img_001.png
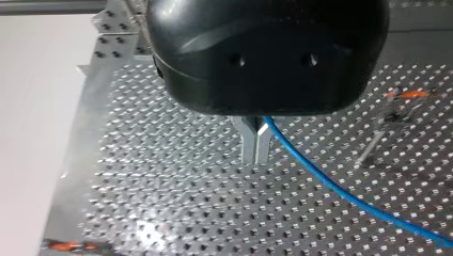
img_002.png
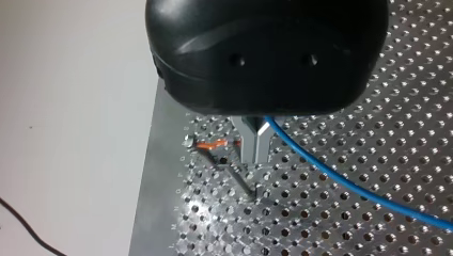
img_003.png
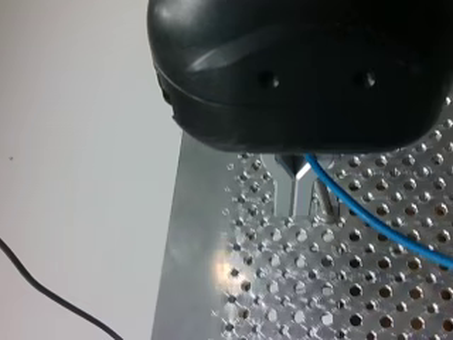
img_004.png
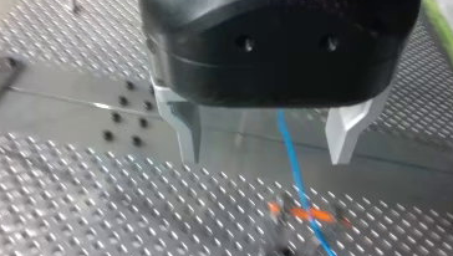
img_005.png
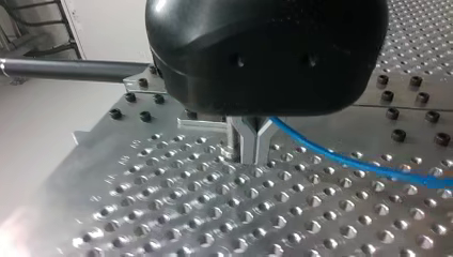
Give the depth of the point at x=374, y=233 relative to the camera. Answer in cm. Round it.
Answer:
19 cm
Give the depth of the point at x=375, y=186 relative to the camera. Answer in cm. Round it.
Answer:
22 cm
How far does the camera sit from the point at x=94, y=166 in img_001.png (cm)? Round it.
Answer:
46 cm
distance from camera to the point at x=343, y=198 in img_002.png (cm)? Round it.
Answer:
34 cm
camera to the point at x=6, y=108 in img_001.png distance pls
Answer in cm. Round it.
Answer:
53 cm
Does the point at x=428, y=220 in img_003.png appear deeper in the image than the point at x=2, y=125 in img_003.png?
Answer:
no
